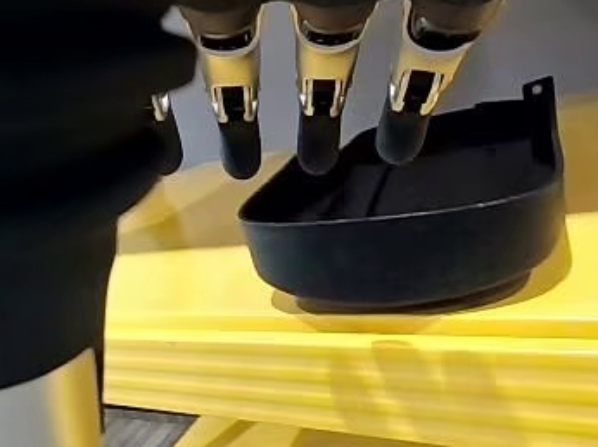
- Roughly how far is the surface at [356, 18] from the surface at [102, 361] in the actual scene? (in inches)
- 3.6in.
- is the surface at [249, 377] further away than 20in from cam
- Nope.
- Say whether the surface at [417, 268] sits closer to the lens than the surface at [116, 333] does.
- Yep.
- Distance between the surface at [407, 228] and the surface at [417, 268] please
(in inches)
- 0.6in.
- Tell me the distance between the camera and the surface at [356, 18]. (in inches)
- 4.9in.
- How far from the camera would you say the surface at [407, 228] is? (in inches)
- 7.5in.
